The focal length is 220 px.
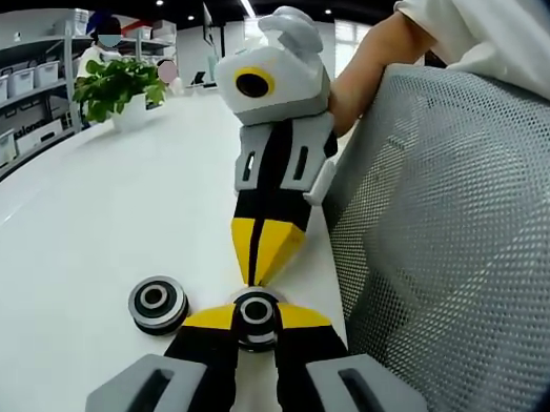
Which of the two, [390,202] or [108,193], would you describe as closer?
[390,202]

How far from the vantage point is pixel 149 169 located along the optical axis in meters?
0.343

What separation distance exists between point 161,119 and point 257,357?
2.955ft

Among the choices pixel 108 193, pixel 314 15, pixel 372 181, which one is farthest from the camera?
pixel 314 15

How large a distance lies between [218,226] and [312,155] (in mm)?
124

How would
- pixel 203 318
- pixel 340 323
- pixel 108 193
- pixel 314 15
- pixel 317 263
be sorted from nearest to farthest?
pixel 203 318 → pixel 340 323 → pixel 317 263 → pixel 108 193 → pixel 314 15

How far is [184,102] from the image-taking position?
121.3 centimetres

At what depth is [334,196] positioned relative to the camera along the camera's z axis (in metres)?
0.261

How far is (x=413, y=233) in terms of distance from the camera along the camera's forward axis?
0.469 ft

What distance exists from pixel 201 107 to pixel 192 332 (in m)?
1.071

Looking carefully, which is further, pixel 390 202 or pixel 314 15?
pixel 314 15

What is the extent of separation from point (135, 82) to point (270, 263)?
0.770 metres

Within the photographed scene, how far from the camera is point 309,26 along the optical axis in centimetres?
11.3

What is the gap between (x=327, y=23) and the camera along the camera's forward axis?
4.192 m

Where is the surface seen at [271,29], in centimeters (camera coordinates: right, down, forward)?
(-0.1, -12.8, 12.5)

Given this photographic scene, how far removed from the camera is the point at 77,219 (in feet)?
0.706

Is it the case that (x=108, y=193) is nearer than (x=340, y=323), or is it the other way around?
(x=340, y=323)

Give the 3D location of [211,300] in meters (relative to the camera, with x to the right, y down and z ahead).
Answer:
(-0.046, 0.070, 0.149)

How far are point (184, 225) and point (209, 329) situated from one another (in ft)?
0.511

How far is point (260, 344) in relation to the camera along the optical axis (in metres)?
0.112

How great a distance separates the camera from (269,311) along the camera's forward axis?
0.123 metres

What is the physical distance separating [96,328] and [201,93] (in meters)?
2.020

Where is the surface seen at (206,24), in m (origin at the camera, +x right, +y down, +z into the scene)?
(-0.590, -1.617, 1.419)
